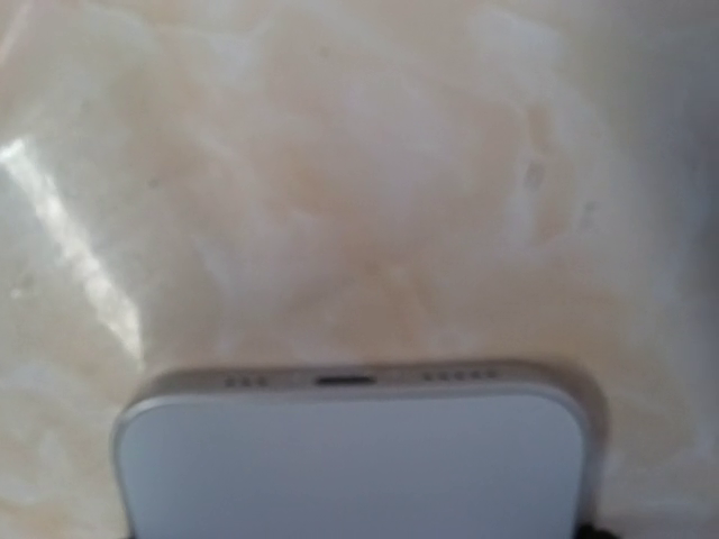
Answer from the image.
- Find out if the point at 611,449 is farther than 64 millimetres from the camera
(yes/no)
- Yes
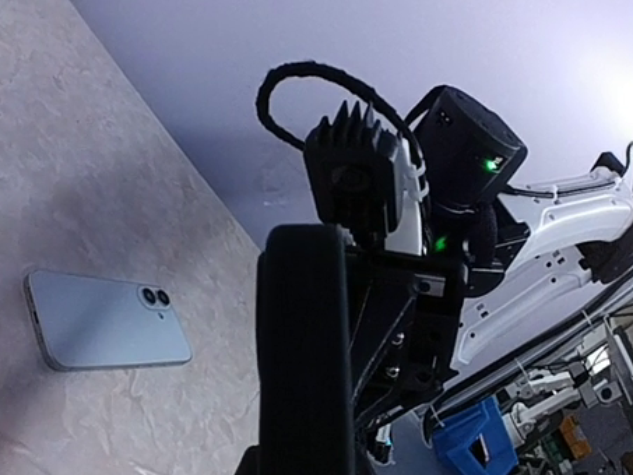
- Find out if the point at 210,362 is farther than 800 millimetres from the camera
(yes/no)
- No
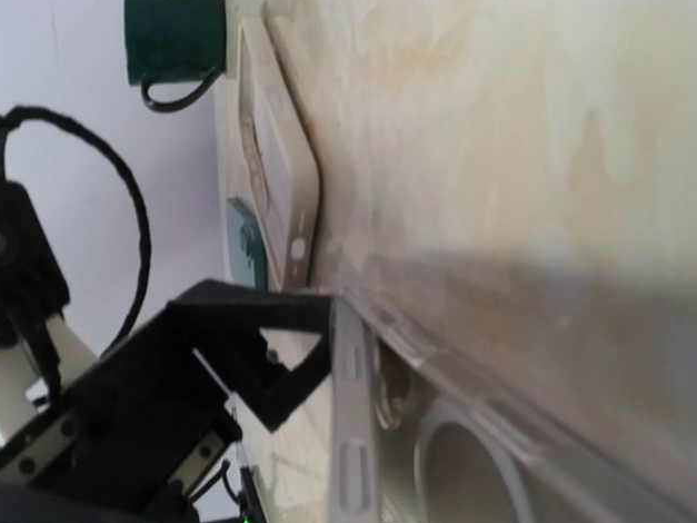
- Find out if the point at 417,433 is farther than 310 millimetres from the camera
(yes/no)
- No
